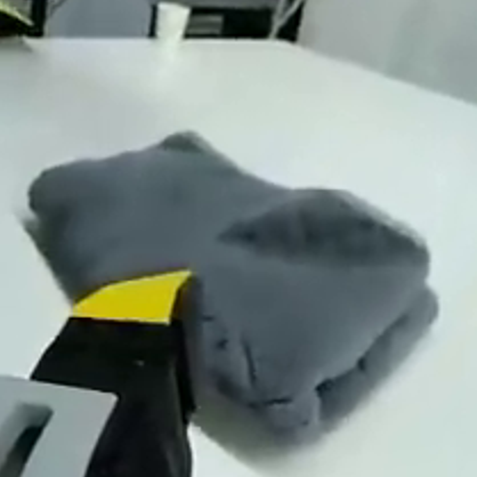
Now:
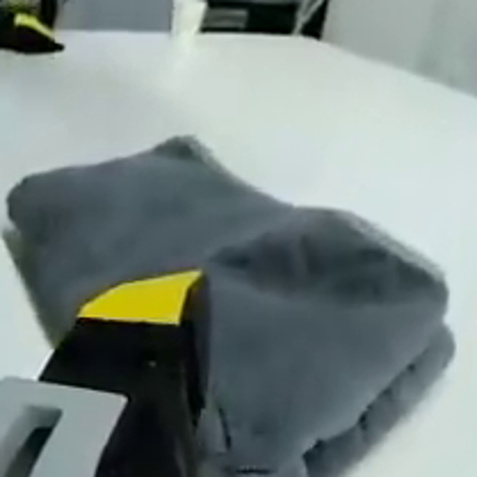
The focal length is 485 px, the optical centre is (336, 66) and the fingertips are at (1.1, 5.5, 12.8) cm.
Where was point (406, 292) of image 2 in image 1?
[392, 256]
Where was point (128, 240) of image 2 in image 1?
[141, 222]
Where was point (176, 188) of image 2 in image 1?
[182, 176]
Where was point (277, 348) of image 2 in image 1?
[283, 301]
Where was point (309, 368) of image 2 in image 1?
[312, 317]
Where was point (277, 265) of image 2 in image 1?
[278, 236]
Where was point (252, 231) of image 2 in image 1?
[253, 211]
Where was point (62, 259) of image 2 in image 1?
[82, 238]
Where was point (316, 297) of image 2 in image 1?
[313, 260]
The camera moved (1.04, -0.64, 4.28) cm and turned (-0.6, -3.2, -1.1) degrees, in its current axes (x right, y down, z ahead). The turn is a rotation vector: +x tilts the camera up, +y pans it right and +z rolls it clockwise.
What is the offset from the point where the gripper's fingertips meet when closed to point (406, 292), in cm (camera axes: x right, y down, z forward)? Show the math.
In image 1: (392, 256)
Lens distortion: too large to triangulate
Depth ≈ 24.5 cm
Right of the camera ≈ 3.9 cm
Down from the camera ≈ 12.5 cm
From the fingertips = (right, down, depth) - fingertips = (3.9, 12.5, 24.5) - (1.1, 5.5, 12.8) = (2.8, 7.0, 11.7) cm
Between the fingers? no
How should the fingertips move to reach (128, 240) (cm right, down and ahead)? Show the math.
In image 1: (141, 222)
Lens distortion: too large to triangulate
Depth ≈ 24.6 cm
Right of the camera ≈ -11.9 cm
Down from the camera ≈ 10.0 cm
From the fingertips = (right, down, depth) - fingertips = (-11.9, 10.0, 24.6) - (1.1, 5.5, 12.8) = (-13.0, 4.5, 11.8) cm
Between the fingers? no
